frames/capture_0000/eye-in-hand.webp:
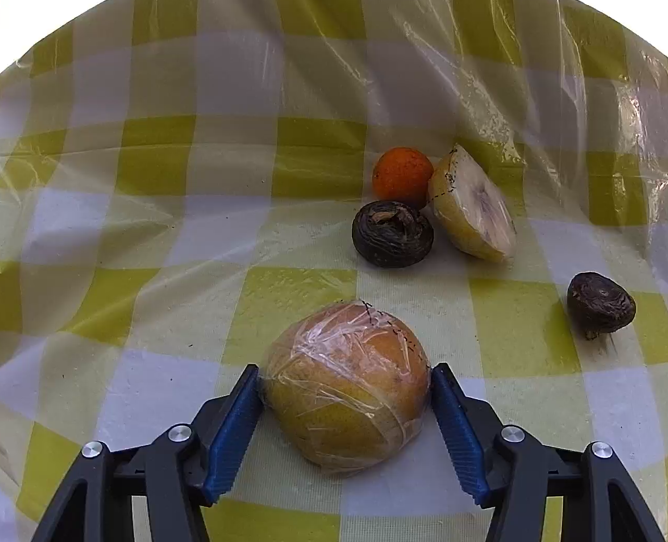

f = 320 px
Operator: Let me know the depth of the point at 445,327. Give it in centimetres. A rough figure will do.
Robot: Its depth is about 14 cm.
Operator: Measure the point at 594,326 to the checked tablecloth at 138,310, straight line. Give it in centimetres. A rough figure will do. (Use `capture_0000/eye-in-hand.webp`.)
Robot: Roughly 23 cm in a straight line.
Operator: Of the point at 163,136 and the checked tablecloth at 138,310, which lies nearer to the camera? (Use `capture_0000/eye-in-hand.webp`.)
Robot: It's the checked tablecloth at 138,310.
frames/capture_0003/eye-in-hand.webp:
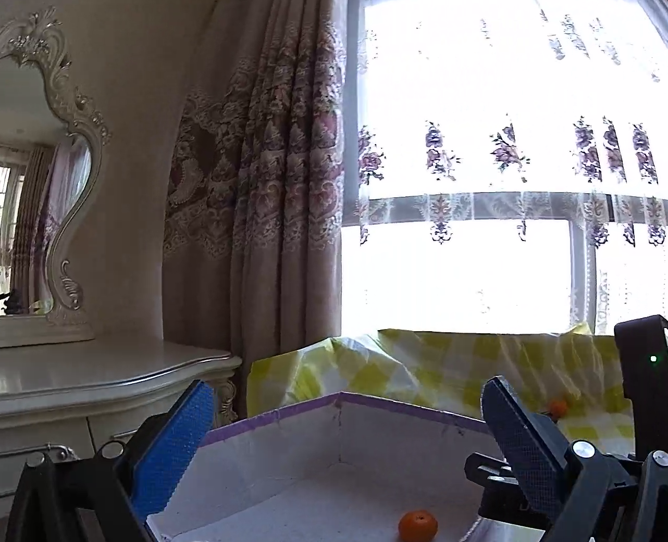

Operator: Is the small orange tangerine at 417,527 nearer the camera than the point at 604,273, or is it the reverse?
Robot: I'd say the small orange tangerine at 417,527.
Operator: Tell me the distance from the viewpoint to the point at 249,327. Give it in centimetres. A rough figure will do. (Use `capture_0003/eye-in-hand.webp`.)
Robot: The camera is 69 cm from the point at 249,327.
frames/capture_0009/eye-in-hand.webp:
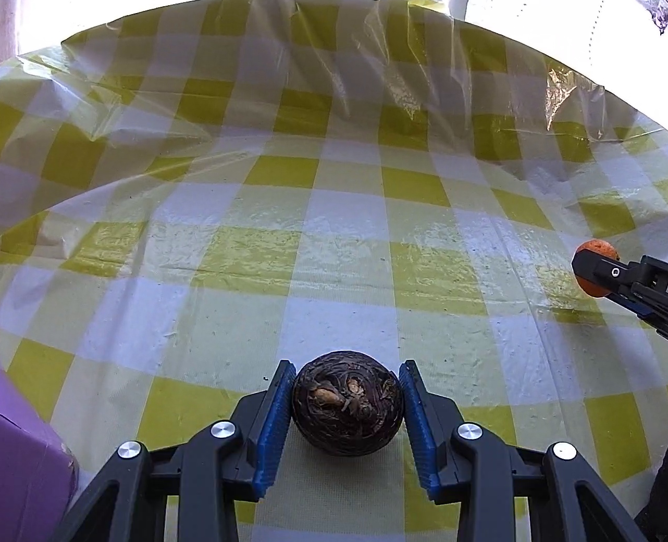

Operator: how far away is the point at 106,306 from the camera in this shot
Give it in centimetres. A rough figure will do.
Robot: Roughly 15 cm from the viewpoint.
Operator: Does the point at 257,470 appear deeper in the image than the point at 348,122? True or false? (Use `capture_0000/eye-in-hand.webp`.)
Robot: False.
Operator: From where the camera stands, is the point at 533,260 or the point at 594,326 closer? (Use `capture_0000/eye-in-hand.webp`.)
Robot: Pretty sure it's the point at 594,326.
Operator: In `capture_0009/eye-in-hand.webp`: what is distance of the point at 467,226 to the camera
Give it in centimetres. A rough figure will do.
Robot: Somewhere near 24 cm.
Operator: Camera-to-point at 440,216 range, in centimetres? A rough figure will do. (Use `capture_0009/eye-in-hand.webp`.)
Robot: I'd estimate 24 cm.
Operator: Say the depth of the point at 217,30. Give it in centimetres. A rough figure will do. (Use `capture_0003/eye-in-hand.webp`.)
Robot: It's roughly 98 cm from the lens.
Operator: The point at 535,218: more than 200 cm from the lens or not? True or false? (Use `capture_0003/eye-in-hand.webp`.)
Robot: False.
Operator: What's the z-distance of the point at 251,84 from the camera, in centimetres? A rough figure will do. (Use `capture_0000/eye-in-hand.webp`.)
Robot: 17 cm from the camera.
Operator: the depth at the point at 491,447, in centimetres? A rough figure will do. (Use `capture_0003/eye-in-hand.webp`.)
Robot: It's about 28 cm away.
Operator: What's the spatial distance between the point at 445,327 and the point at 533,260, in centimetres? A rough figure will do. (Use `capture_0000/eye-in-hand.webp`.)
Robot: Best guess: 8 cm.
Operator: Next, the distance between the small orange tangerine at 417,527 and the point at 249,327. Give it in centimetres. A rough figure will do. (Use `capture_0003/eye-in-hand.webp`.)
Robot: The distance is about 54 cm.
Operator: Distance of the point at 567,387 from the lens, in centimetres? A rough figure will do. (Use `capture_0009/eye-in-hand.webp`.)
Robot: Maybe 14 cm.
